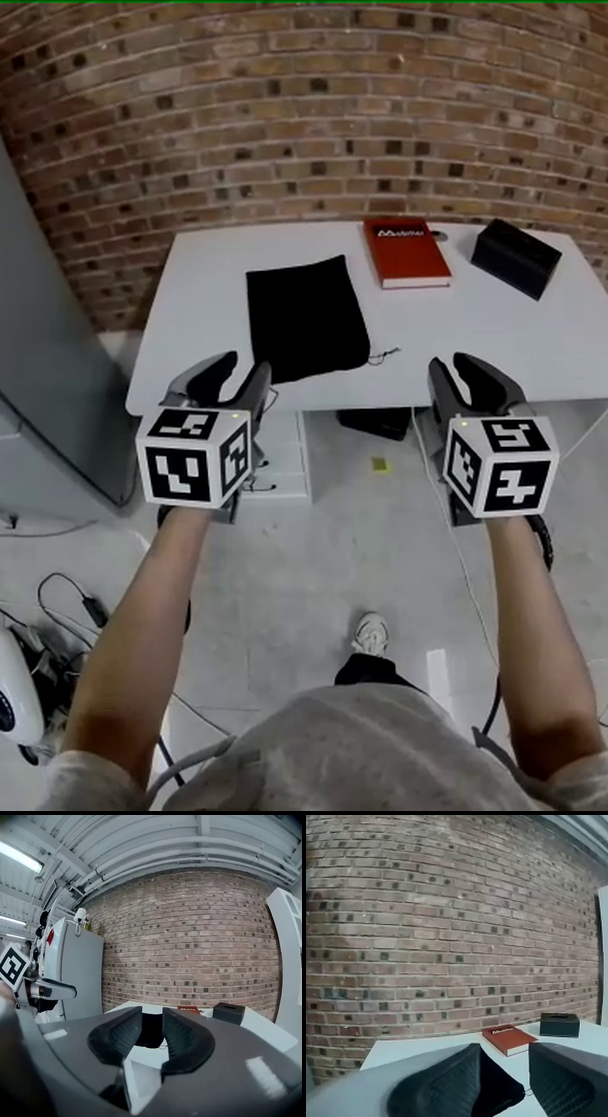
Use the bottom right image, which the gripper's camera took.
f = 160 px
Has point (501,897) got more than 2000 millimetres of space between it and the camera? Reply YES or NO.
NO
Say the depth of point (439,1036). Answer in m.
0.798 metres
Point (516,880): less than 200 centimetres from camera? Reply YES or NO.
YES
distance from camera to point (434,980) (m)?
0.801 metres
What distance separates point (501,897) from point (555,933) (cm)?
47.7 centimetres
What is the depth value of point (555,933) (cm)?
96.6 centimetres
